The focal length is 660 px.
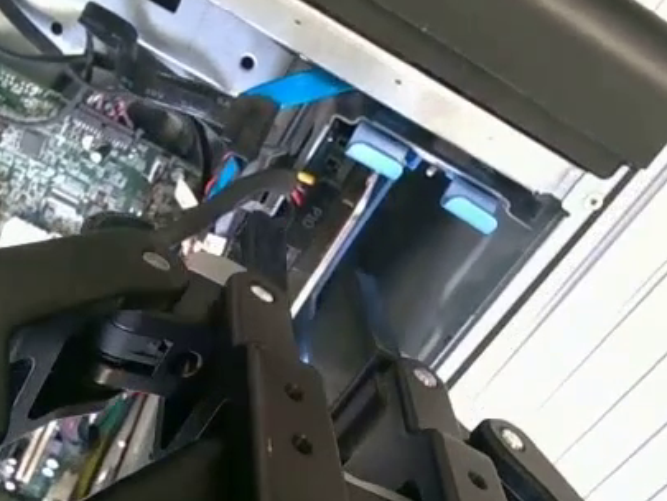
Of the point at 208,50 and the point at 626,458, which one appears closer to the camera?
the point at 208,50

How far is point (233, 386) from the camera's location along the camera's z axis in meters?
0.095

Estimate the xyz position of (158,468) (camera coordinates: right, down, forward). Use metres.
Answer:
(-0.022, 0.027, 0.079)

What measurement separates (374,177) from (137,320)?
0.111 meters

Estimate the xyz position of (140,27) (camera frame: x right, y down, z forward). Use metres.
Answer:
(-0.067, -0.077, 0.227)

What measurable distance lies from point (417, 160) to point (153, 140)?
0.170m

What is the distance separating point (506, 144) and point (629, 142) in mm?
30

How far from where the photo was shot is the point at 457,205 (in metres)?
0.187

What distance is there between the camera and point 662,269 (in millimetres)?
370

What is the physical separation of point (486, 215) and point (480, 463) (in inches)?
3.87

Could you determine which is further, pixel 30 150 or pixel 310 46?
pixel 30 150

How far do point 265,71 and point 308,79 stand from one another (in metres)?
0.068

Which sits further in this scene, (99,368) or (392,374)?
(392,374)

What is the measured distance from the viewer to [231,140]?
0.149 metres

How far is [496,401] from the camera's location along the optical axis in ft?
1.350

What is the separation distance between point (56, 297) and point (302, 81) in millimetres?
101

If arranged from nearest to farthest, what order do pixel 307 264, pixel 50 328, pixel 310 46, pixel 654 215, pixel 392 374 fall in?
pixel 50 328 → pixel 392 374 → pixel 310 46 → pixel 307 264 → pixel 654 215

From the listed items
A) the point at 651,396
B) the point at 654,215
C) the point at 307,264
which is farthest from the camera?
the point at 651,396

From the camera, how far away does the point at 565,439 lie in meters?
0.423

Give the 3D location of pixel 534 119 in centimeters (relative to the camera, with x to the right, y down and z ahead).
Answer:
(5.0, -3.2, 16.8)

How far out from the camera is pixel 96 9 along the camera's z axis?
19.6 centimetres

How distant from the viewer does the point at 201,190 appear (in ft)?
0.948

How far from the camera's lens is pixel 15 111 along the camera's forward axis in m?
0.319
